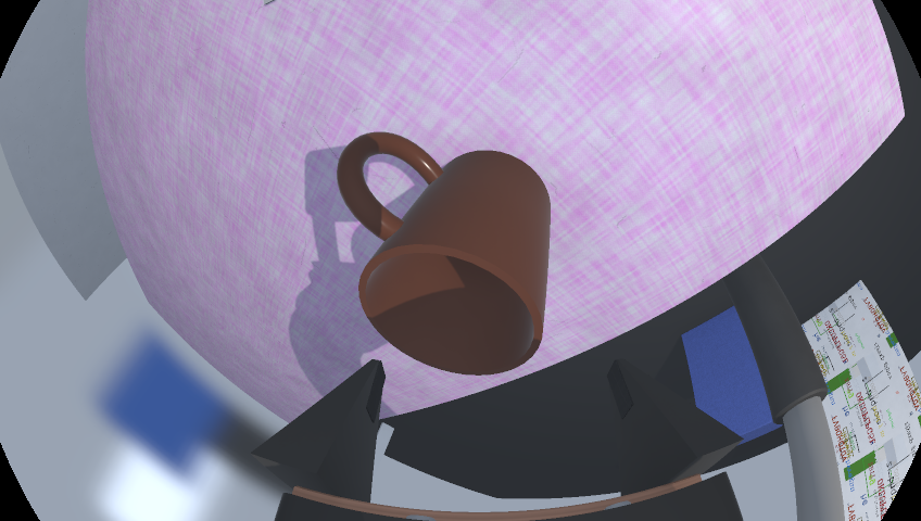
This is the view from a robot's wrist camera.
* **fingertip plane to the mug:** 2.9 centimetres
* **the spot at pixel <412, 50> ahead of fingertips along the tool axis:** 10.0 centimetres
* **the spot at pixel <193, 201> depth along approach from fingertips:** 17.8 centimetres
* **the mug vertical offset from gripper line, end-effector frame:** up by 3.5 centimetres
* **fingertip move to the spot at pixel <562, 70> (L/R, U/D, F/B):** right by 3.0 centimetres; up by 8.8 centimetres; forward by 8.5 centimetres
* **the mug side relative to gripper (left/right):** left
* **the spot at pixel <193, 201> horizontal side vs hand:** left
* **the spot at pixel <412, 50> left/right of gripper:** left
